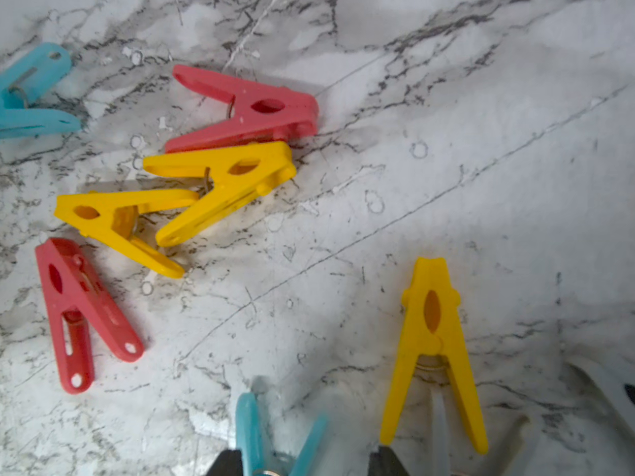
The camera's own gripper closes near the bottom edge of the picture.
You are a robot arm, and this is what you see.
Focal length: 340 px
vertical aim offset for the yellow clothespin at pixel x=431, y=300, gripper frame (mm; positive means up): +36
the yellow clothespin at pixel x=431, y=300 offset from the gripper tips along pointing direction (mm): 28
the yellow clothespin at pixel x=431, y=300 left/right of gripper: right
